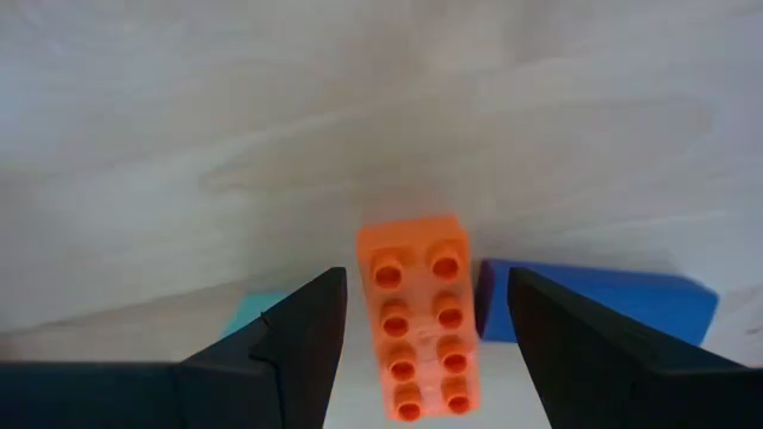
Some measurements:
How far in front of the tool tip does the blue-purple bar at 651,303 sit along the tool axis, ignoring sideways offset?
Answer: 4.0 cm
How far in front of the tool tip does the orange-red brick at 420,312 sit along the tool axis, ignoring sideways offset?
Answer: 1.3 cm
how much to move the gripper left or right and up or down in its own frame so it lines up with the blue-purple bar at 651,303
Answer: 10.0 cm right; 3.1 cm down
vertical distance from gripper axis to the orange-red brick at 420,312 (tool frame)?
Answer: 1.8 cm down
